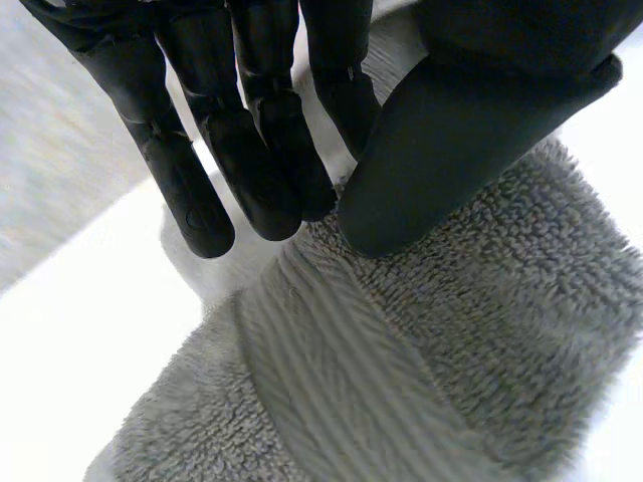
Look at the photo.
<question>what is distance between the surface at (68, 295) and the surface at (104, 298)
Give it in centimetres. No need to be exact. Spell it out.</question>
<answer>eight centimetres</answer>
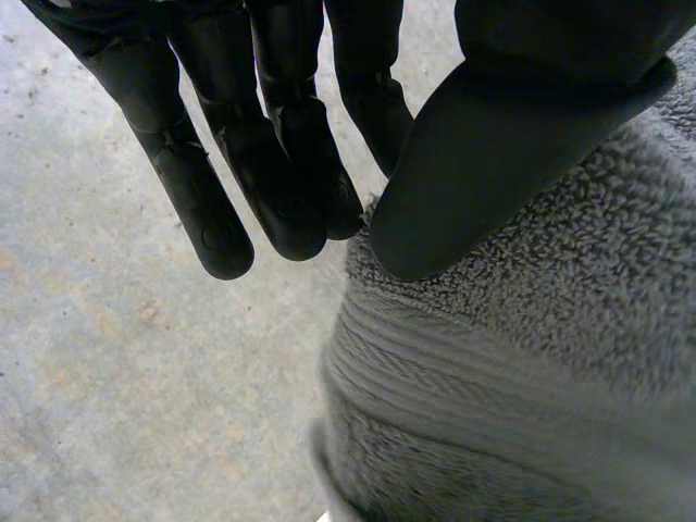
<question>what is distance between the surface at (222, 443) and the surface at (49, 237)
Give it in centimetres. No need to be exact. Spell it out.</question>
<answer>thirty-nine centimetres</answer>
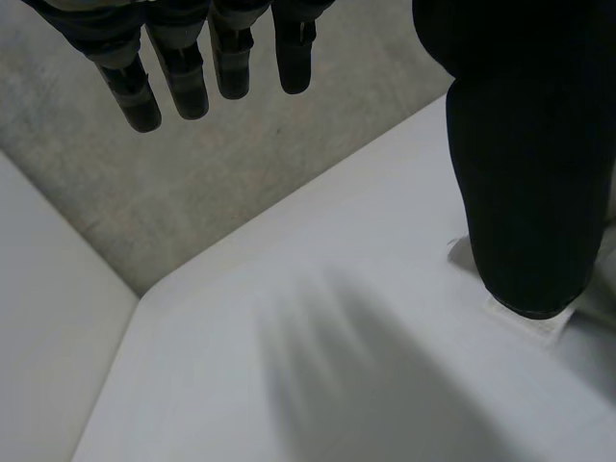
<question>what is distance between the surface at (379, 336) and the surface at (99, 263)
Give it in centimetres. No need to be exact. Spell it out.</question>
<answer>fifty-two centimetres</answer>
